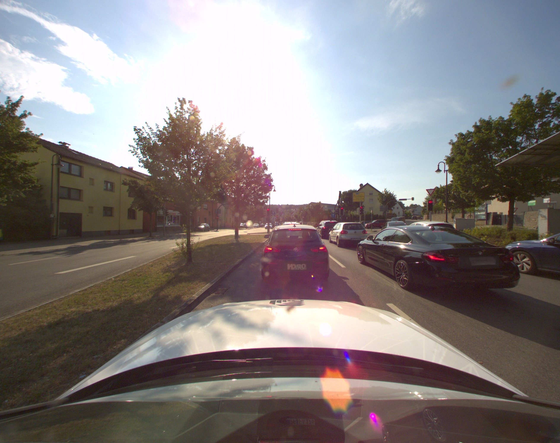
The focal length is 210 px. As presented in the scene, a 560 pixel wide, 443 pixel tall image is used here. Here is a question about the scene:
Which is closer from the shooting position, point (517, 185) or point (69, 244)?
point (517, 185)

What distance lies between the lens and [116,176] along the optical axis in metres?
23.8

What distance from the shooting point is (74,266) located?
7549 mm

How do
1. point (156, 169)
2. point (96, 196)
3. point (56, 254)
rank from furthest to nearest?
1. point (96, 196)
2. point (56, 254)
3. point (156, 169)

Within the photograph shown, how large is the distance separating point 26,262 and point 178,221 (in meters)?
30.5

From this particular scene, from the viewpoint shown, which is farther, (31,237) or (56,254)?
(31,237)

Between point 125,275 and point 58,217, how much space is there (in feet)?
62.2

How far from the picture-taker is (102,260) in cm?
883

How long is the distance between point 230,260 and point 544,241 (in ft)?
28.9

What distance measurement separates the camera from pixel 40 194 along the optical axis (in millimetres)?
16715

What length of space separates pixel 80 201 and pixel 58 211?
7.29 ft

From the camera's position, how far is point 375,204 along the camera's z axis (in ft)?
222

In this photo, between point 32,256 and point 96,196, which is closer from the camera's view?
point 32,256

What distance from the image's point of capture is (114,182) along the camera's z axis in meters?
23.4

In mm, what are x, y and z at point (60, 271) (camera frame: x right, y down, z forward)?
(-7282, 1645, 6839)

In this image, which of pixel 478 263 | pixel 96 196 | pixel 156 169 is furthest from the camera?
pixel 96 196

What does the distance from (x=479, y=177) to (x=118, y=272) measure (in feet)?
58.6

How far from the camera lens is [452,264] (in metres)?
3.83

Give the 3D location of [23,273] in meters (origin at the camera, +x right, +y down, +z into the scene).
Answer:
(-8.23, 1.66, 6.61)

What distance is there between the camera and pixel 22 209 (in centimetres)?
1601

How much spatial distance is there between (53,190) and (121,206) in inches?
285

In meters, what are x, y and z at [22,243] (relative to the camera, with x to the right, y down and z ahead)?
(-18.47, 1.62, 14.82)

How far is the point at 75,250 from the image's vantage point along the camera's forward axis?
1225 cm
